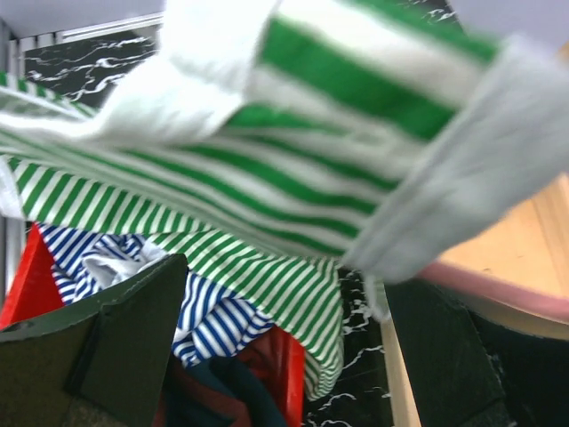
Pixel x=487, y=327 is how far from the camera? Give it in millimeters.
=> around 72 mm
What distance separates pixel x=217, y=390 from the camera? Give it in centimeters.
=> around 27.8 cm
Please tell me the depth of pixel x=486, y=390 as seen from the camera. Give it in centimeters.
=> around 7.2 cm
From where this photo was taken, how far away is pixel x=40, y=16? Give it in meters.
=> around 0.593 m
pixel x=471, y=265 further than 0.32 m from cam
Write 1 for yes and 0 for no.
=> 1
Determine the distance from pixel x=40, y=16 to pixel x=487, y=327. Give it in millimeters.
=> around 791 mm
